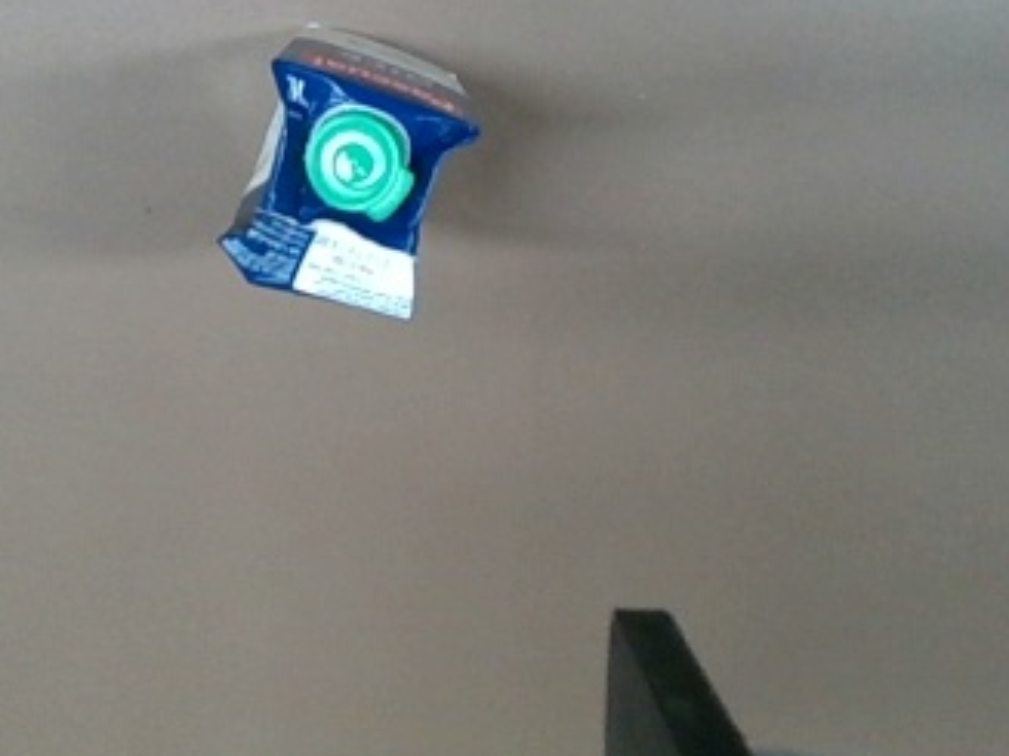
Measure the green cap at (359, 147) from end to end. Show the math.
True size ≈ 3.4 cm
Edges: (359, 106), (359, 214)
Apparent size = 214 − 106 = 108 px
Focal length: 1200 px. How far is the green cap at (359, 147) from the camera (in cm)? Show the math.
Depth = focal length × true size ÷ apparent size = 1200 × 3.4 ÷ 108 = 37.8 cm
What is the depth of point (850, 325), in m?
0.58
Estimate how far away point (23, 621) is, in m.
0.63
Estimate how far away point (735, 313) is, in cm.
58.5
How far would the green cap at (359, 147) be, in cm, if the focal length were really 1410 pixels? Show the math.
Depth = focal length × true size ÷ apparent size = 1410 × 3.4 ÷ 108 = 44.4 cm
